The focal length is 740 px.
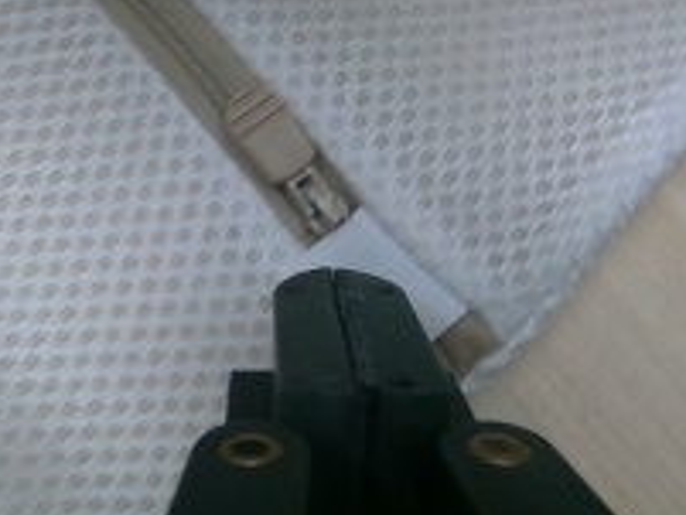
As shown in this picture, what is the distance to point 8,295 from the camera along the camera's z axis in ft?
0.397

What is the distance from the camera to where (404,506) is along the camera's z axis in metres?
0.065

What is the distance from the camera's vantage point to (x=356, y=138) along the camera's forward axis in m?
0.133

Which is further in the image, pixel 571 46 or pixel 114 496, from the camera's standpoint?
pixel 571 46

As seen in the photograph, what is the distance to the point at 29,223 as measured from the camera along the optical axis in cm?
12.4

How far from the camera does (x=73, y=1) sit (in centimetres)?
13.3

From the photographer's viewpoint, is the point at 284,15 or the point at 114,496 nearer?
the point at 114,496

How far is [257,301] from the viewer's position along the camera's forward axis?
0.124 meters

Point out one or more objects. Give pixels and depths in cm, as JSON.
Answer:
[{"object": "zipper slider", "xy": [281, 148], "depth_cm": 13.0}]

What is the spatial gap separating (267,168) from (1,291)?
0.050 metres

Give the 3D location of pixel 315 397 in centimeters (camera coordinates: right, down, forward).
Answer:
(-0.2, 1.2, 6.3)

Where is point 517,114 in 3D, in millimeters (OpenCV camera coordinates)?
(31, -25, 137)

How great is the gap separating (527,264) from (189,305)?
0.058m

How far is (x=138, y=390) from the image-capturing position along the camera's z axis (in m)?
0.119

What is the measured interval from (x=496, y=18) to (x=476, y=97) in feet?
0.052

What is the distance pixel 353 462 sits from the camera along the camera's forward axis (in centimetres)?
6.4

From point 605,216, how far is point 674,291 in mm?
17
